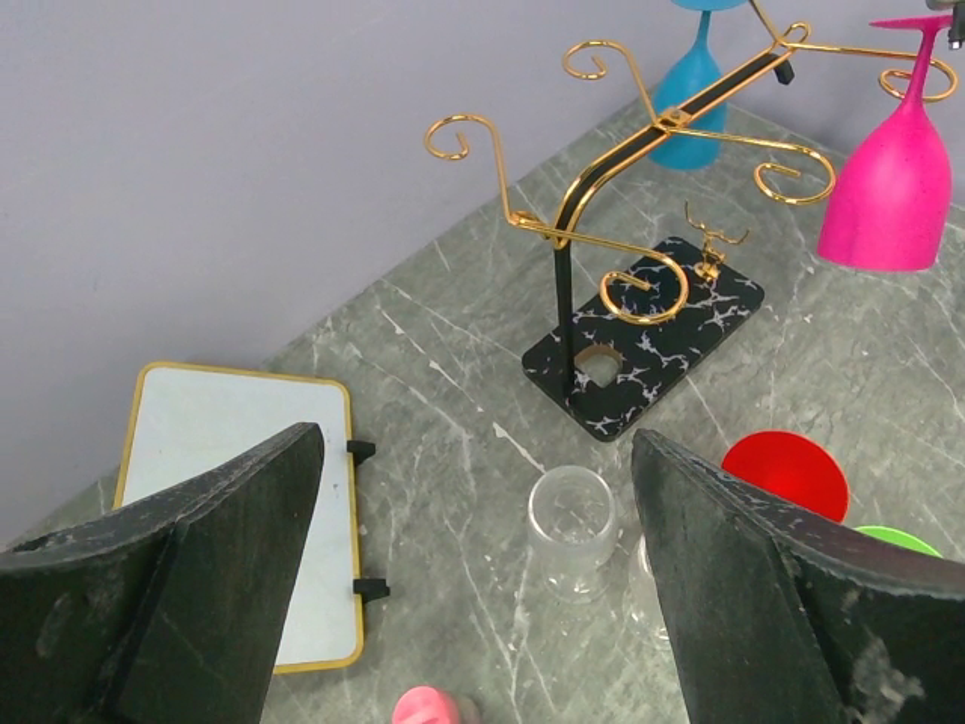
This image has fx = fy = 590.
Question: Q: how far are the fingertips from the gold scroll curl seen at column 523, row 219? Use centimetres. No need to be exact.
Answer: It's 29 cm.

